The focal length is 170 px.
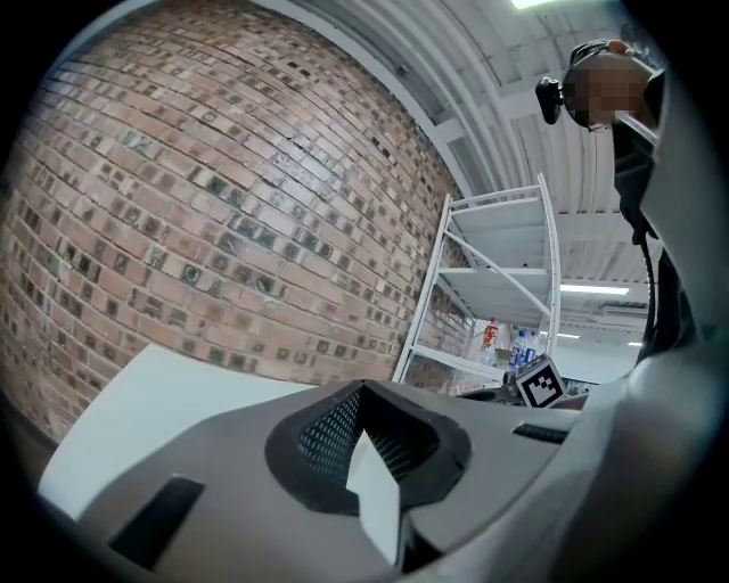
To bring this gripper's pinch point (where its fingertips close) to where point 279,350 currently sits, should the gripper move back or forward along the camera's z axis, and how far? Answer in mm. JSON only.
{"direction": "forward", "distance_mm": 380}

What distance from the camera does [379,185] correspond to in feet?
2.323

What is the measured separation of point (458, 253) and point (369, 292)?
97.2cm

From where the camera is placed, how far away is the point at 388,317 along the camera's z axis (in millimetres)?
782

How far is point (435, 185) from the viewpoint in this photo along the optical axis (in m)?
1.009

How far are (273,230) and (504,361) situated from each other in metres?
1.275

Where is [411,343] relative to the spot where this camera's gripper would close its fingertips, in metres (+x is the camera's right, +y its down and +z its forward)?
(0.224, 0.212, 0.694)

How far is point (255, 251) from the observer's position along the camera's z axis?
437 millimetres

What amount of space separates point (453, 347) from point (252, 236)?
153.5cm

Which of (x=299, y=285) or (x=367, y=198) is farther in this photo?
(x=367, y=198)

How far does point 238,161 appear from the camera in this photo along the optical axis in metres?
0.369

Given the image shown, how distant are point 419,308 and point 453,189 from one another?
1.063 metres

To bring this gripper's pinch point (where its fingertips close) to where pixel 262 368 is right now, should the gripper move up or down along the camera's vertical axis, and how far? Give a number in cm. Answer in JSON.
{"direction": "down", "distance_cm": 19.1}

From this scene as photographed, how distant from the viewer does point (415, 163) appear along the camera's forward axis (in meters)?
0.866

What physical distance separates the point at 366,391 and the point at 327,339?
530 mm

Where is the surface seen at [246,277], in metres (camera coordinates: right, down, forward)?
(-0.330, -0.034, 0.427)

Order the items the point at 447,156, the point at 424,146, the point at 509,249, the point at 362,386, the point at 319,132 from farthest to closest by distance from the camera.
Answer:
the point at 447,156 → the point at 509,249 → the point at 424,146 → the point at 319,132 → the point at 362,386

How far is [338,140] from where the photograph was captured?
1.850ft

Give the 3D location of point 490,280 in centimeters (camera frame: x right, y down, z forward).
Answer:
(63.5, -4.3, 75.4)

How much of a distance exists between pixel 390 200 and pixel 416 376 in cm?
100.6

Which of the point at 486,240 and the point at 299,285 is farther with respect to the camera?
the point at 486,240

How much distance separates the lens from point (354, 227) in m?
0.641

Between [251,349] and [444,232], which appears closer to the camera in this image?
[251,349]

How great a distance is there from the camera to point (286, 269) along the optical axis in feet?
1.629

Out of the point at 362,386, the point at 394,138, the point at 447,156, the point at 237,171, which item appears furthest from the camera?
the point at 447,156

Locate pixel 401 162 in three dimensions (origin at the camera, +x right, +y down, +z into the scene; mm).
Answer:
(200, -688, 794)

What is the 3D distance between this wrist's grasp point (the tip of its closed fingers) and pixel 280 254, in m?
0.481
